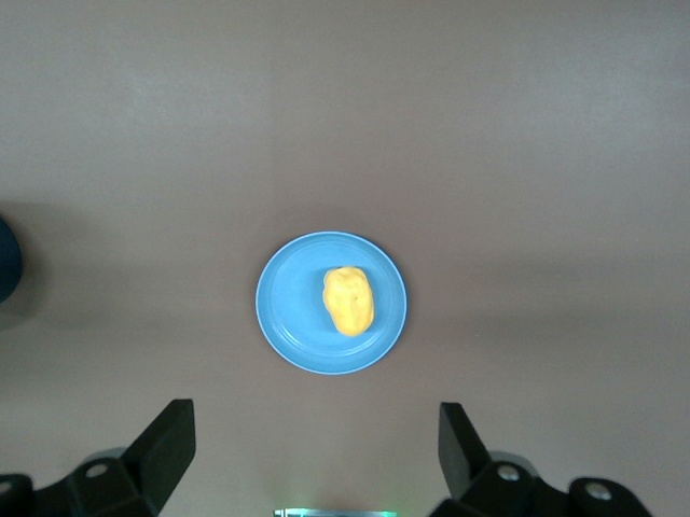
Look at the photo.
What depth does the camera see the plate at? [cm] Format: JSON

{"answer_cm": 56.6}

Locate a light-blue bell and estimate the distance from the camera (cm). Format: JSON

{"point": null, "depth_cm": null}

